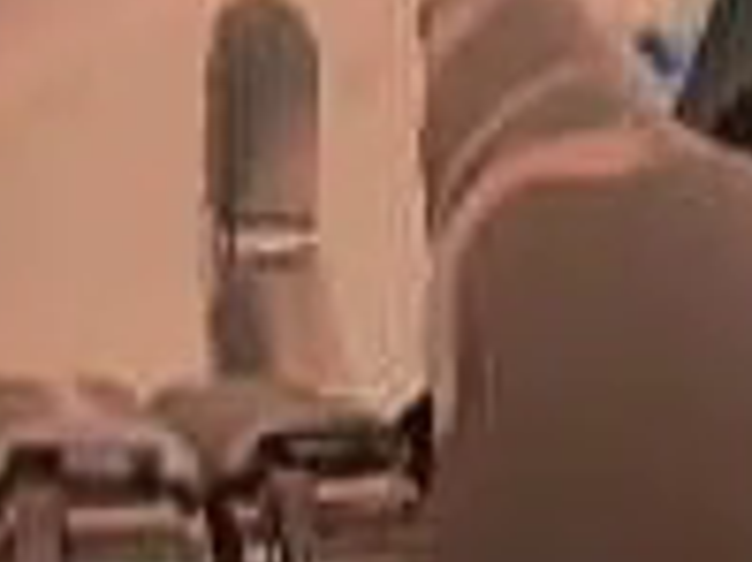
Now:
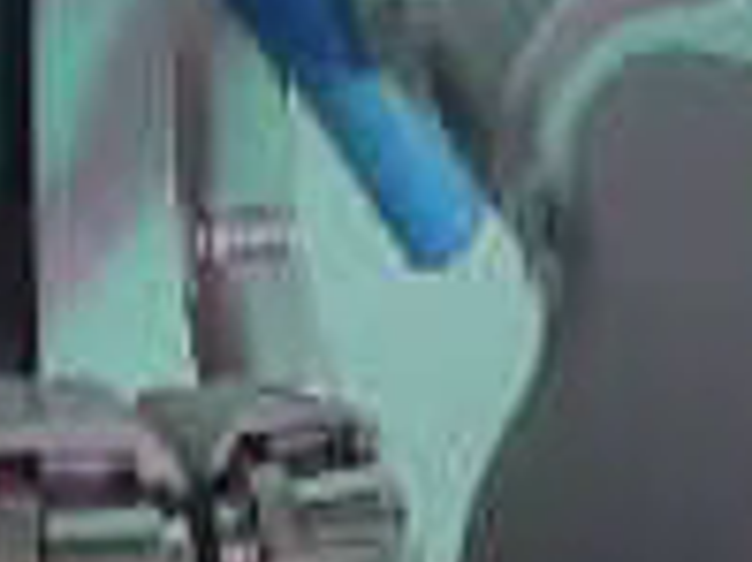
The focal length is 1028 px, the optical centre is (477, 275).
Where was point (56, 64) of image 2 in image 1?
out of view
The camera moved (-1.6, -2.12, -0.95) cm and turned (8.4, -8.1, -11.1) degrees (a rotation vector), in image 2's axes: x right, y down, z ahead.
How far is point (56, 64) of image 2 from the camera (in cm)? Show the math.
In image 1: out of view, so can't triangulate
Depth ~ 13.3 cm
